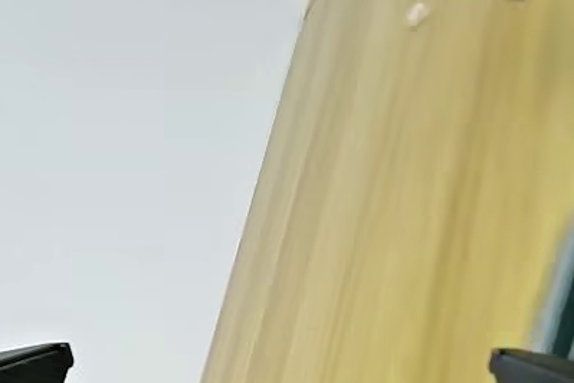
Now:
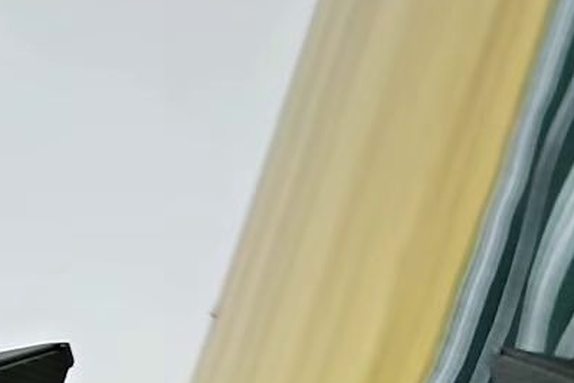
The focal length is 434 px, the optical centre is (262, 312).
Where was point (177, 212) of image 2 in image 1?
[145, 361]
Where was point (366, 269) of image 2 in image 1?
out of view
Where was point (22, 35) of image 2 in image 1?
out of view
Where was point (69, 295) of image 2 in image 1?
out of view
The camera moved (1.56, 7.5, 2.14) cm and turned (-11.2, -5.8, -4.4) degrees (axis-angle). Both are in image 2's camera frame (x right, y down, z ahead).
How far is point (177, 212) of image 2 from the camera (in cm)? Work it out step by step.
Same point in image 1: (145, 361)
Lens distortion: small
Corrected for the turn = (145, 361) rotated by (11.2, 5.8, 4.4) degrees = (191, 268)
Shift in y = 268 − 212 = 56 px
Pixels from centre = 268 − 312 = -44 px
Depth = (focal length × move down − pixels from centre × move ahead) / shift = (434 × 7.5 − (-44) × 2.14) / 56 = (3255 − (-94.16)) / 56 = 3349.16 / 56 = 59.8 cm
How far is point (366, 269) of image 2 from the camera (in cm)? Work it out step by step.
Same point in image 1: out of view, so can't triangulate
Depth ≈ 27.7 cm
